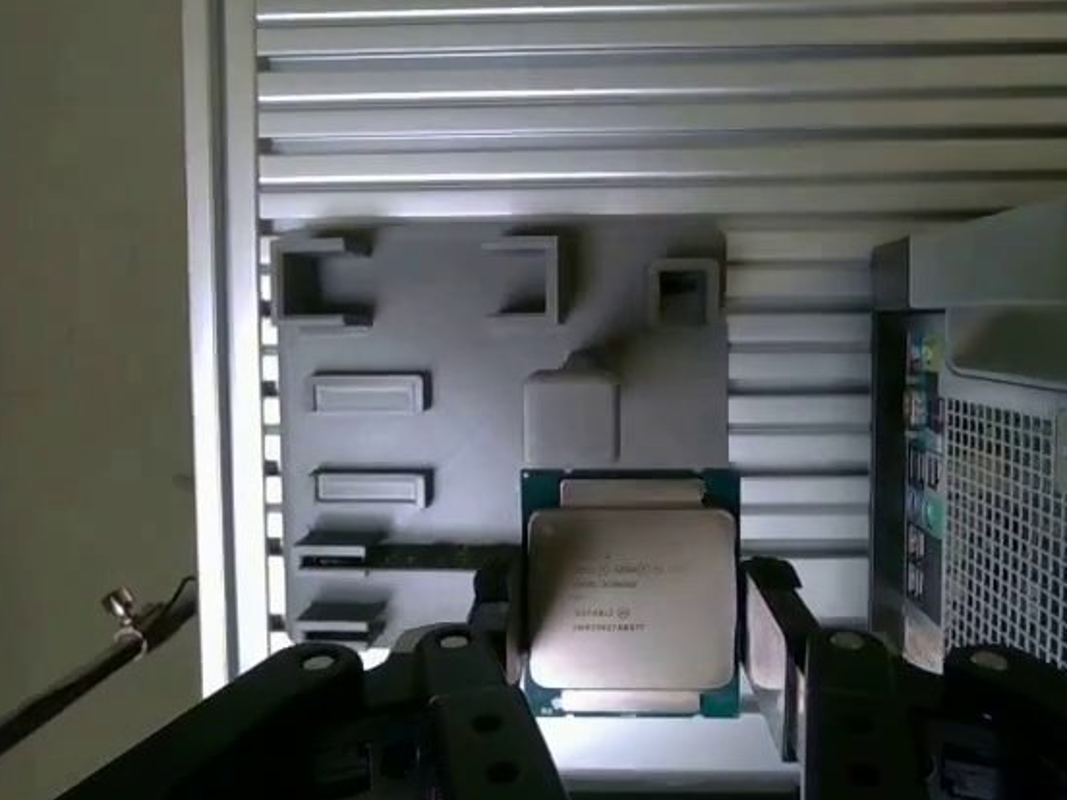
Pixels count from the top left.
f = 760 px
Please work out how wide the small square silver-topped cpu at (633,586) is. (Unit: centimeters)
Close to 3.8 centimeters.

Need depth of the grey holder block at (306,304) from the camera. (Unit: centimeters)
Close to 35.0 centimeters.

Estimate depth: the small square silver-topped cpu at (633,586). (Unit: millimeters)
About 138 millimeters from the camera.

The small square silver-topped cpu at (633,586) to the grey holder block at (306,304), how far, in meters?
They're about 0.260 meters apart.

